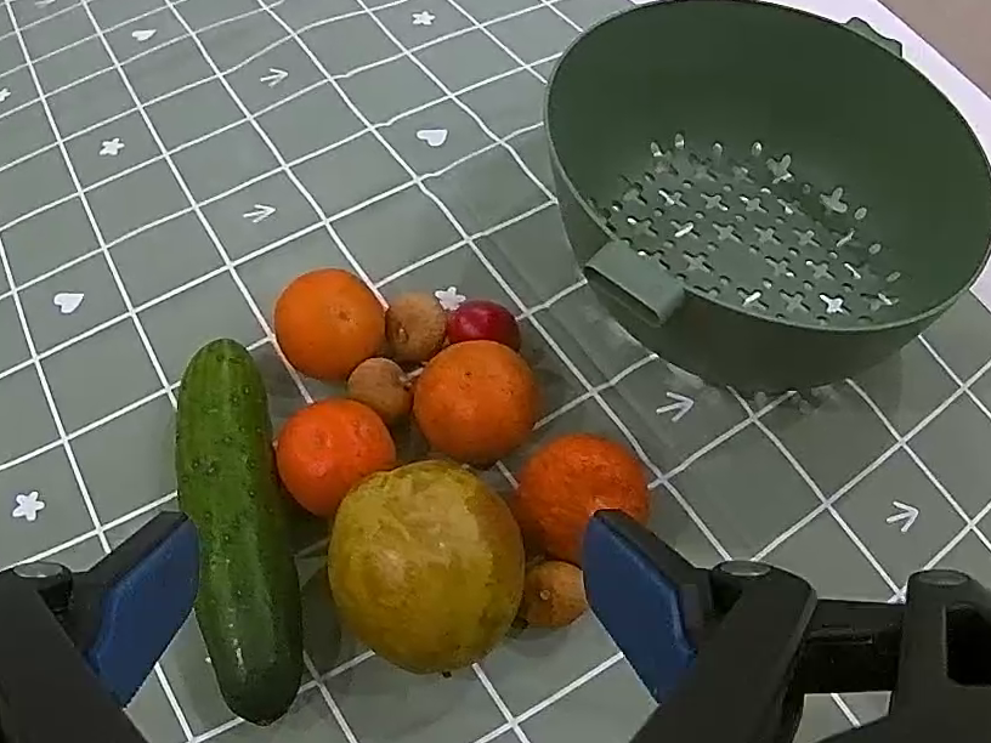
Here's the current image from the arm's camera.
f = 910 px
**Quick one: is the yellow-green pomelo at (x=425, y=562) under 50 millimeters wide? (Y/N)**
N

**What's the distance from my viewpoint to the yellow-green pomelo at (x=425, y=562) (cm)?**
About 26.2 centimeters from the camera.

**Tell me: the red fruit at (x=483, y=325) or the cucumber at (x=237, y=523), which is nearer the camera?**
Going with the cucumber.

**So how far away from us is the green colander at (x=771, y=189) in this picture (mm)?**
Estimated at 419 millimeters.

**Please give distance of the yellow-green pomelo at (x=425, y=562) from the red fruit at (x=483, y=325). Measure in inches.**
Just about 4.6 inches.

